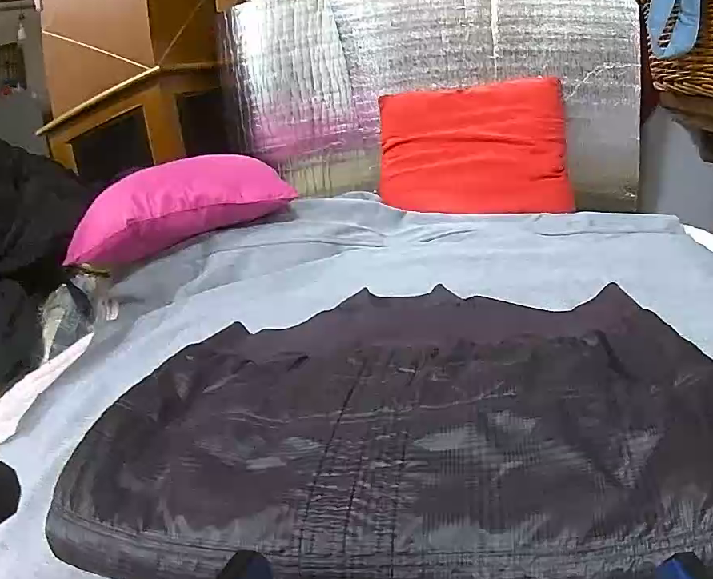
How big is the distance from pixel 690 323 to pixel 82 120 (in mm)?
1328

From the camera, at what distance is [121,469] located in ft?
1.046

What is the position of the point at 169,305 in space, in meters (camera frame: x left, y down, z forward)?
(0.303, 0.013, 0.761)

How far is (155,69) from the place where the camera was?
0.992 meters

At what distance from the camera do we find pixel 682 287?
1.692 ft

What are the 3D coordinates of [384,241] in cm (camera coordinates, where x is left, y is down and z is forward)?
(-4.4, -8.0, 81.5)

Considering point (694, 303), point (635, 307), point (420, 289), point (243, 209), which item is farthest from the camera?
point (243, 209)

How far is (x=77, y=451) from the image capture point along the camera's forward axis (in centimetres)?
34.0

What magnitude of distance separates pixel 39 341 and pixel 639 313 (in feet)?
2.808

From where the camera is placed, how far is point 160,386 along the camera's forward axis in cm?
41.4

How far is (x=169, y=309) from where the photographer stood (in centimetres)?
74.8

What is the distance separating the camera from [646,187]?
1.051 metres

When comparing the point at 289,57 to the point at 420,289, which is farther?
the point at 289,57

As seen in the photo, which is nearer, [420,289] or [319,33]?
[420,289]

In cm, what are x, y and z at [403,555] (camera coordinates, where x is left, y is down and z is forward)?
(-1.9, 12.6, 21.1)

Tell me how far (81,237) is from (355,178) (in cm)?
70.5

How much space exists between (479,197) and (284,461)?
753 millimetres

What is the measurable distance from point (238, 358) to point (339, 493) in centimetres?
23.9

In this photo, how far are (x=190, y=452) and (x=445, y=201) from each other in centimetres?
73.9

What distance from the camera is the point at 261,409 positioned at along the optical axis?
1.124 feet

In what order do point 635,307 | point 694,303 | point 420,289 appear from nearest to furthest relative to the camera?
point 635,307 → point 694,303 → point 420,289

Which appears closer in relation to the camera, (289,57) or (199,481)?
(199,481)

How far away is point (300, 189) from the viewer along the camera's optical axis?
1291 mm
